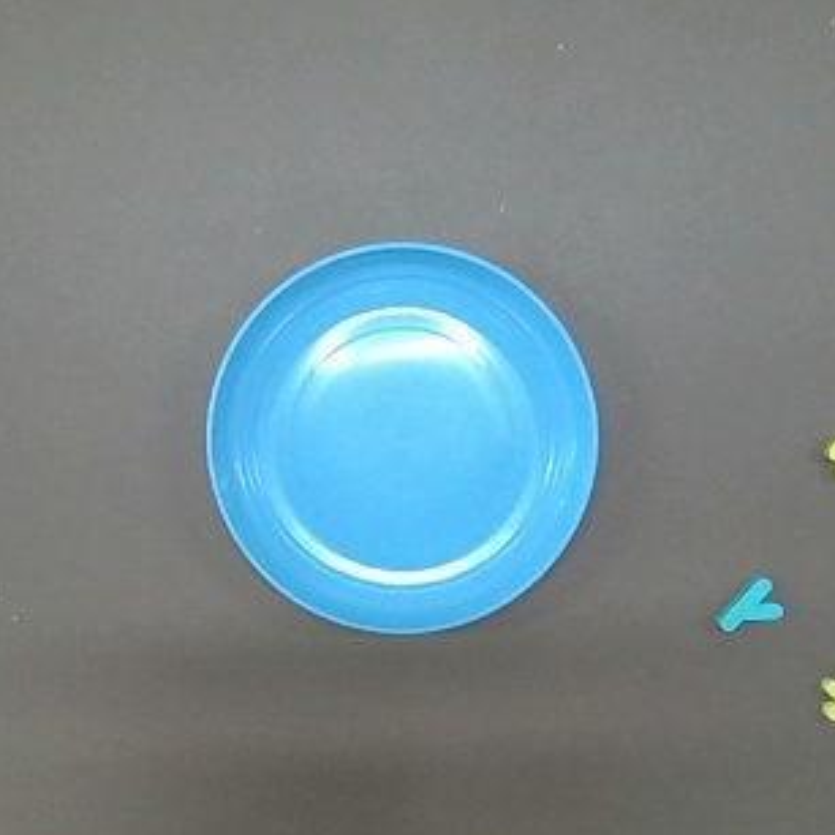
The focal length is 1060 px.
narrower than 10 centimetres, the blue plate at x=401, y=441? Nope
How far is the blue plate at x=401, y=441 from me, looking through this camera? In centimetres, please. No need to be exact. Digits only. 55
